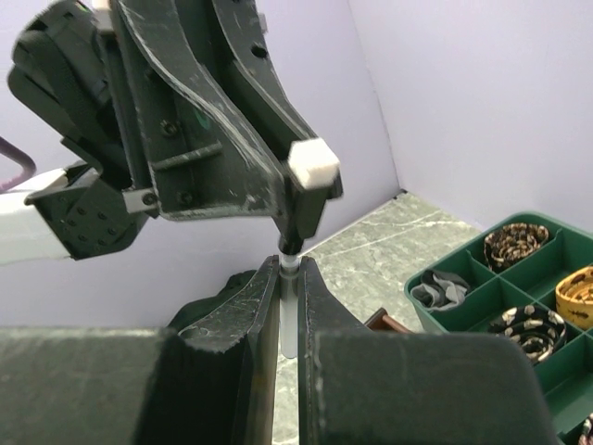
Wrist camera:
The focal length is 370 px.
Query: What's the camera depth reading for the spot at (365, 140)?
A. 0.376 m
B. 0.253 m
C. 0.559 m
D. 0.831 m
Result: D. 0.831 m
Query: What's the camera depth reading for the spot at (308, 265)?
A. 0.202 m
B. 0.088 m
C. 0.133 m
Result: C. 0.133 m
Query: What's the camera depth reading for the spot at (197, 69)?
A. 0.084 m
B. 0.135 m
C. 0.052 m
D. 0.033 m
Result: B. 0.135 m
